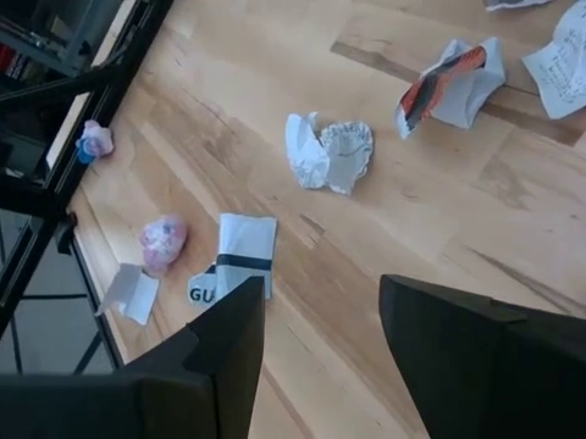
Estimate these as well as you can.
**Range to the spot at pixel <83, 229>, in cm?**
54.7 cm.

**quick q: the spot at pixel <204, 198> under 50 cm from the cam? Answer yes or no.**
Yes.

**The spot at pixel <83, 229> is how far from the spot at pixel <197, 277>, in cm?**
30.1 cm.

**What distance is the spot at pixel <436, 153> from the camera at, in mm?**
246 mm.

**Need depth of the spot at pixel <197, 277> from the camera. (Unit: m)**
0.337 m.

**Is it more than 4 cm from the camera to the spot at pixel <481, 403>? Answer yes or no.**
Yes.

